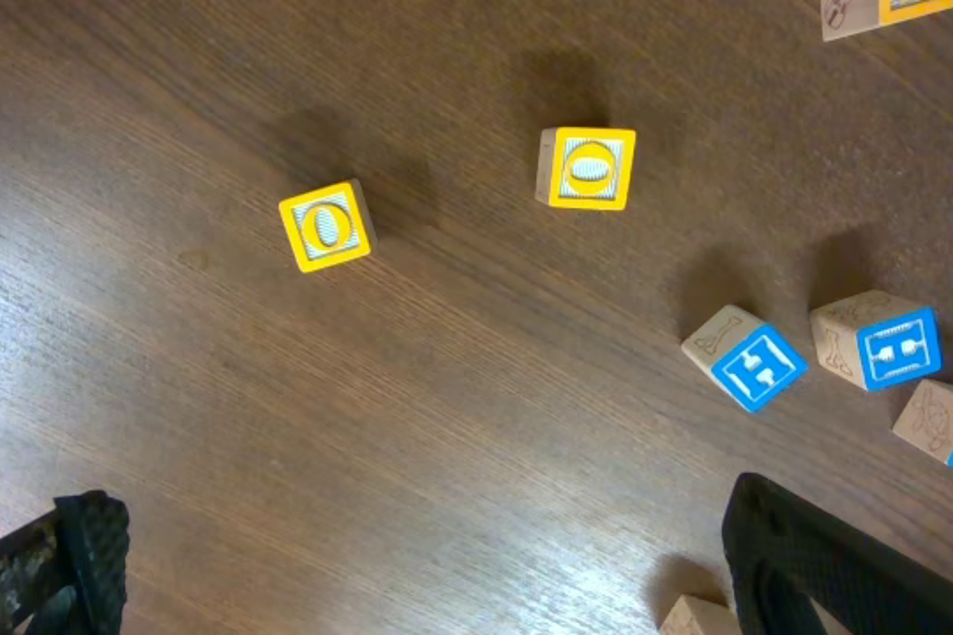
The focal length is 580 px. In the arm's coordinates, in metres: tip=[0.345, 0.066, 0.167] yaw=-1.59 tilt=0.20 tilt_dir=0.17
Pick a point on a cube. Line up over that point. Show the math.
Cube: at (738, 350)
Where the gripper would land: (421, 293)
Offset right in the picture ~ 0.134 m
Offset up in the picture ~ -0.015 m
Picture right, in the arm's axes = (cos(yaw), sin(yaw)) = (cos(-1.59), sin(-1.59)) = (-0.019, -1.000)
Picture up, in the arm's axes = (-sin(yaw), cos(yaw)) = (1.000, -0.019)
Move = offset right * picture right + offset up * picture up = 0.134 * (-0.019, -1.000) + (-0.015) * (1.000, -0.019) = (-0.018, -0.134) m
Goal = tip + move = (0.345, 0.066) + (-0.018, -0.134) = (0.327, -0.068) m
Length of the move = sqrt((-0.018)**2 + (-0.134)**2) = 0.135 m
Lined up already (within 0.02 m)? 0.135 >= 0.02, so no
